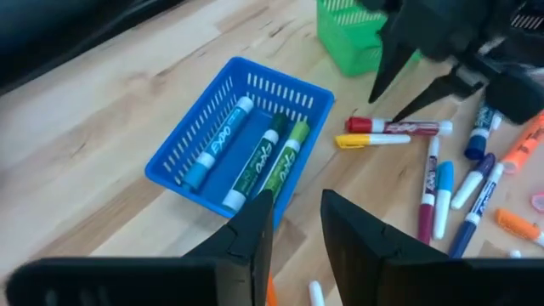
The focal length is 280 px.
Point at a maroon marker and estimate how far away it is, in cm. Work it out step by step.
Location: (359, 124)
Opposite edges: (346, 124), (452, 128)
Size in pixels = sqrt((452 - 346)^2 + (128 - 124)^2) = 106 px
True size: about 12.5 cm
Depth = focal length * true size / size in pixels = 280 * 12.5 / 106 = 33.0 cm
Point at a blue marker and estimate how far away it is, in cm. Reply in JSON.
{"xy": [195, 175], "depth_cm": 26.0}
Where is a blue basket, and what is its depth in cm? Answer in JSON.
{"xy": [280, 93], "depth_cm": 29.0}
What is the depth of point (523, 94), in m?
0.206
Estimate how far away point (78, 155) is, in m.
0.283
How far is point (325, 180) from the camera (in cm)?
28.6
